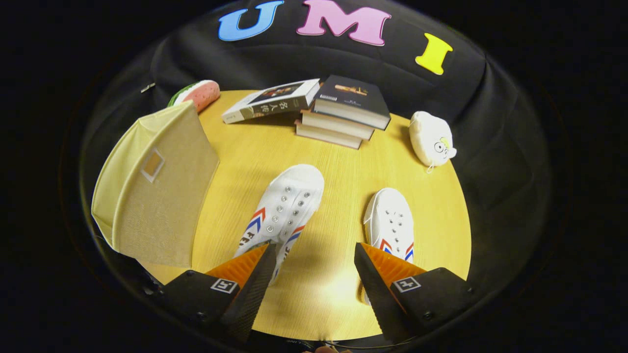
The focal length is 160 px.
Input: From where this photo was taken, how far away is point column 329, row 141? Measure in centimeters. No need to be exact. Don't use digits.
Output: Thirty-eight centimetres
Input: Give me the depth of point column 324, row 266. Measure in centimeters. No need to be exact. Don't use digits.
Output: Twenty-two centimetres
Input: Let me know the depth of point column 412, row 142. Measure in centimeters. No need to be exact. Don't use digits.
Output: Thirty-nine centimetres
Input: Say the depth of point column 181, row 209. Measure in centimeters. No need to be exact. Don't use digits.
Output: Nineteen centimetres
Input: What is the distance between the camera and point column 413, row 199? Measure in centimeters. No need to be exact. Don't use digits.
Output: Thirty-one centimetres
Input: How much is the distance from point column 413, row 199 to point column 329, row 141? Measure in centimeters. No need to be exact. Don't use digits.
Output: Twenty-five centimetres
